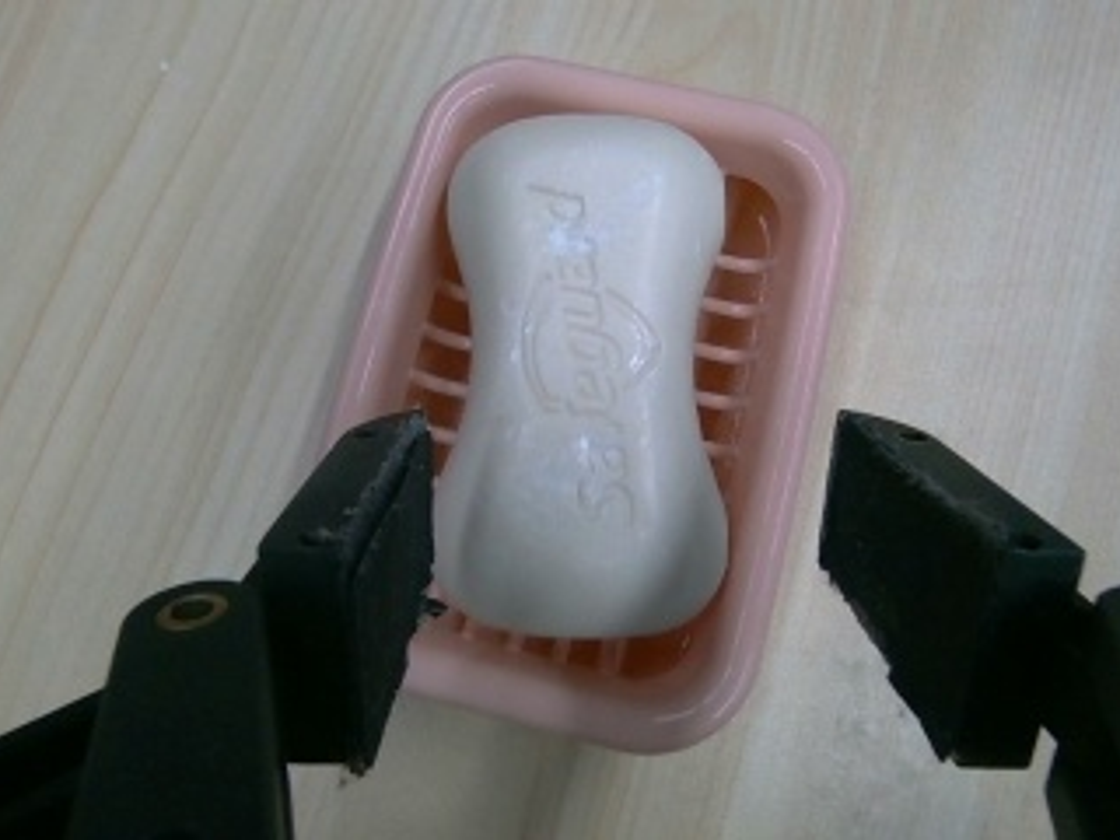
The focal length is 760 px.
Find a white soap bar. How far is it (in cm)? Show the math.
Location: (582, 523)
Opposite edges: (581, 117), (581, 635)
Size in pixels = 635 - 117 = 518 px
Physical size ≈ 8.7 cm
Distance from the camera = focal length * physical size / size in pixels = 760 * 8.7 / 518 = 12.8 cm
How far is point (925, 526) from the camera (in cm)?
8.0
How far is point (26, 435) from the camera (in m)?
0.173
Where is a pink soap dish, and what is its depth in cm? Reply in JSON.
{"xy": [638, 694], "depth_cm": 13.2}
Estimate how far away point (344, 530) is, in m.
0.071
